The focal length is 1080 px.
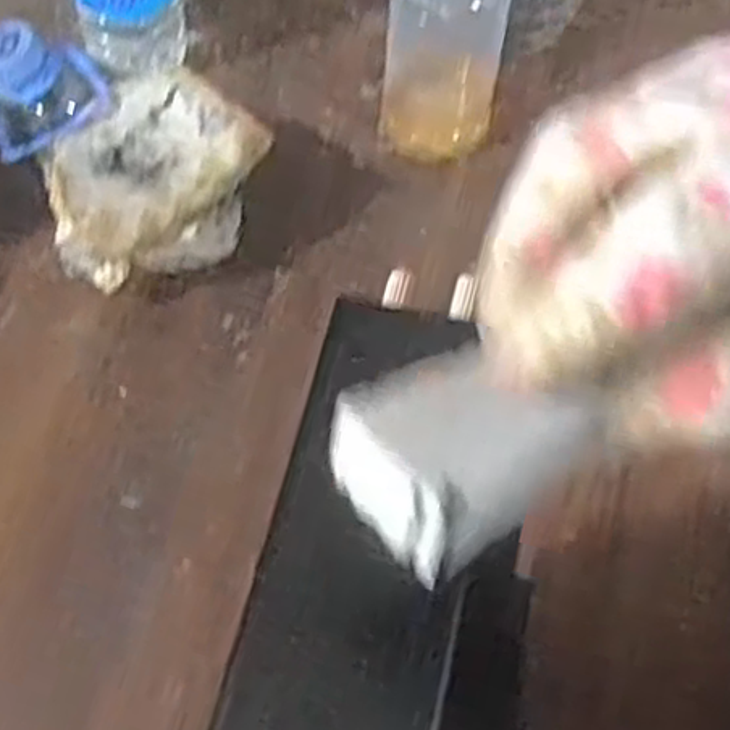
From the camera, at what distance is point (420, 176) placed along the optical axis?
25.14 inches

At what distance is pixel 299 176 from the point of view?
62.3 centimetres

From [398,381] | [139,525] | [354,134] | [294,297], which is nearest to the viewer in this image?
[398,381]

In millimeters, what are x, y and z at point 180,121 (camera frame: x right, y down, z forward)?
(-95, -124, 549)

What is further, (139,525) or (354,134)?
(354,134)

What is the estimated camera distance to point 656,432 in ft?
0.740

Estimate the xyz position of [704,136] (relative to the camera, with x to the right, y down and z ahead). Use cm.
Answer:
(6.6, -4.5, 21.8)

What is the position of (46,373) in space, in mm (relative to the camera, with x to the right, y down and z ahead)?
(-168, 5, 555)

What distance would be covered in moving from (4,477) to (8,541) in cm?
3.4

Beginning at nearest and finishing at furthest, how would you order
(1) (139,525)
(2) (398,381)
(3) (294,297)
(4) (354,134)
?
(2) (398,381) < (1) (139,525) < (3) (294,297) < (4) (354,134)

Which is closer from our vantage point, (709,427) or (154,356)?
(709,427)

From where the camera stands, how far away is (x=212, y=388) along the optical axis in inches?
21.90

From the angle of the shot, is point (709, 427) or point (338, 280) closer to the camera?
point (709, 427)

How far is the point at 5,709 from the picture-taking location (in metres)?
0.468

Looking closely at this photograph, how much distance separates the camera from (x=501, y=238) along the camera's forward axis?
239 mm

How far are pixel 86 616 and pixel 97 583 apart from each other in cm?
1.6

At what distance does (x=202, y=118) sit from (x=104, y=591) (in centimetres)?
24.3

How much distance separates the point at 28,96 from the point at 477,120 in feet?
0.830

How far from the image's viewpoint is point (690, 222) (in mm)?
206

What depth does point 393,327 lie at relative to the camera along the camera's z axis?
12.23 inches

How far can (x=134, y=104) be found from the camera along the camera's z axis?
1.853ft

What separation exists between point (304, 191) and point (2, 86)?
17.5 cm

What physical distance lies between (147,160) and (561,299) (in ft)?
1.246
